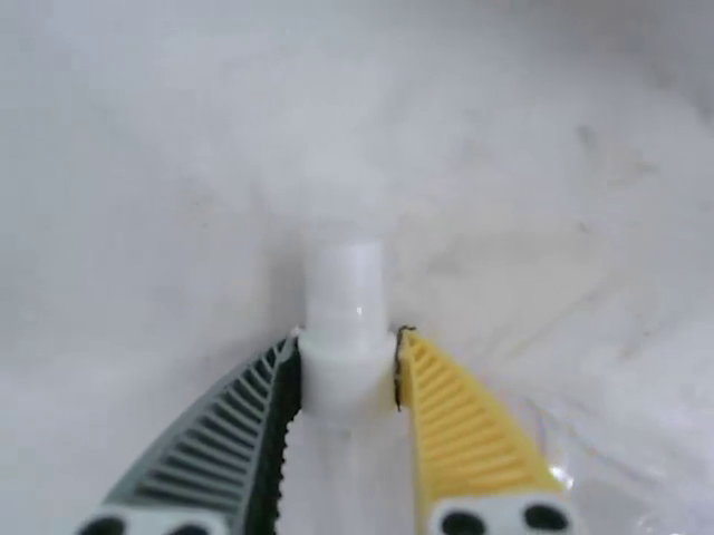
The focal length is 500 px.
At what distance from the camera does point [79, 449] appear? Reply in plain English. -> I'd estimate 13.6 cm.
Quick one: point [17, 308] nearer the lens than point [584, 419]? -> Yes.
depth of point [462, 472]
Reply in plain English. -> 8.5 cm from the camera.
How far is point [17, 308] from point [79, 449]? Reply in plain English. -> approx 4.1 cm
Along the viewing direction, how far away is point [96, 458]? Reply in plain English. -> Around 13.7 cm.
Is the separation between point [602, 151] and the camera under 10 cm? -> No.
